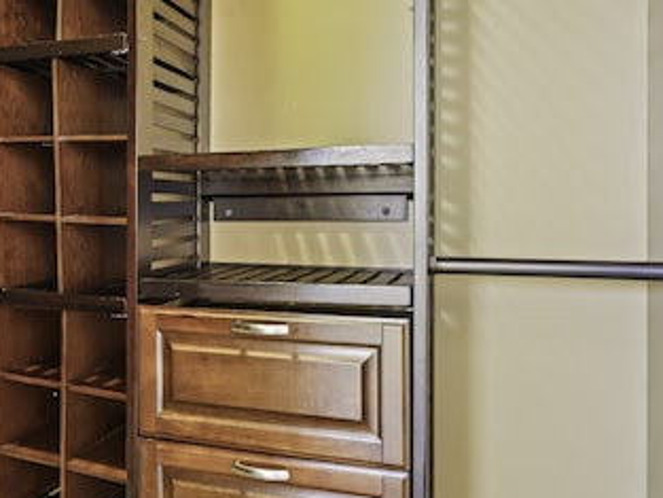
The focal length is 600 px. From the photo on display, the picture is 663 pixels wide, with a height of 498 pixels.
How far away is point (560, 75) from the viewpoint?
1480mm

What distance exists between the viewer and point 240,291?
1263 mm

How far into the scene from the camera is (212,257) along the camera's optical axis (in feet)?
5.49

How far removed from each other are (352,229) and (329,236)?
6 centimetres

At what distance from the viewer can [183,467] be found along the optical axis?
1.27 metres

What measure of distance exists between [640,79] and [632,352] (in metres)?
0.61

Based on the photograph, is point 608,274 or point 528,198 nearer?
point 608,274

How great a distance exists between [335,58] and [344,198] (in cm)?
37

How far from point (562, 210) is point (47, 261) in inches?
52.0

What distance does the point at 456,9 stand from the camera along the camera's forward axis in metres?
1.51

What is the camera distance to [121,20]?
5.24ft

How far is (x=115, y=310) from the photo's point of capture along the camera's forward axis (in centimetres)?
133

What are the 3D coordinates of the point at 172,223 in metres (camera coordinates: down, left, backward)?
(-0.07, 0.42, -1.52)

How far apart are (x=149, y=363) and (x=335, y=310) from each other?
42 cm

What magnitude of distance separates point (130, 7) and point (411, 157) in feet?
2.30

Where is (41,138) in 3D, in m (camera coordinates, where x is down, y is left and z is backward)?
(-0.27, 0.71, -1.38)

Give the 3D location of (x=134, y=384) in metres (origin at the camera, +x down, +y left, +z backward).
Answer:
(0.30, 0.43, -1.29)

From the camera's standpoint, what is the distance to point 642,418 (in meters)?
1.50

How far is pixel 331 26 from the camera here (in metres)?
1.59

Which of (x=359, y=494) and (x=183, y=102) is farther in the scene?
(x=183, y=102)

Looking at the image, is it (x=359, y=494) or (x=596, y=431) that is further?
(x=596, y=431)
